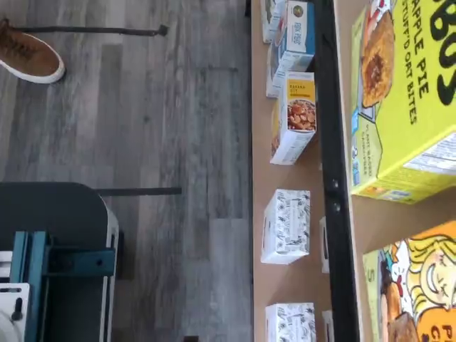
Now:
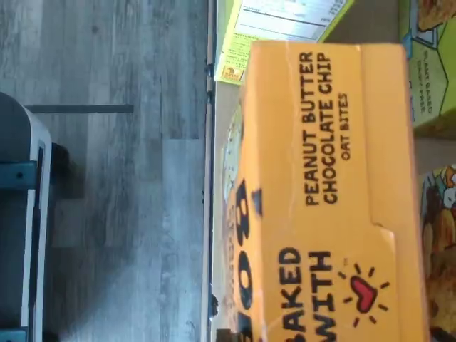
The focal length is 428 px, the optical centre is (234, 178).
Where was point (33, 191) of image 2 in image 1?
[106, 277]
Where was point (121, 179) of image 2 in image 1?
[170, 258]
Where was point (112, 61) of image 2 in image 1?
[161, 147]
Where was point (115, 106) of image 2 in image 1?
[165, 189]
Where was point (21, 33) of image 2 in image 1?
[78, 123]
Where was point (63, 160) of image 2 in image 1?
[121, 242]
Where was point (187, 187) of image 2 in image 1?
[233, 266]
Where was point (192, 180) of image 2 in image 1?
[238, 259]
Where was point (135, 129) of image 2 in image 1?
[182, 210]
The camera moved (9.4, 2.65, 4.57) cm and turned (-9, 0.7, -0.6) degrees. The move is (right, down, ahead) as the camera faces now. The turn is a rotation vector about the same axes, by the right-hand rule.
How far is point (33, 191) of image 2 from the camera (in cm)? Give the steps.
In image 1: (106, 277)
Lens distortion: small
With the camera's turn undone = (106, 277) rotated by (9, -0.7, 0.6) degrees = (103, 207)
Shift in x = 103 - 33 = 70 px
Pixels from centre = 103 - 234 = -131 px
Depth = (focal length × move right - pixels from centre × move ahead) / shift = (428 × 9.4 - (-131) × 4.57) / 70 = (4023.2 - (-598.67)) / 70 = 4621.87 / 70 = 66.0 cm
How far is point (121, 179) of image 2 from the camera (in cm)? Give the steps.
In image 1: (170, 258)
Lens distortion: small
With the camera's turn undone = (170, 258) rotated by (9, -0.7, 0.6) degrees = (165, 189)
Shift in x = 165 - 121 = 44 px
Pixels from centre = 165 - 234 = -69 px
Depth = (focal length × move right - pixels from centre × move ahead) / shift = (428 × 9.4 - (-69) × 4.57) / 44 = (4023.2 - (-315.33)) / 44 = 4338.53 / 44 = 98.6 cm
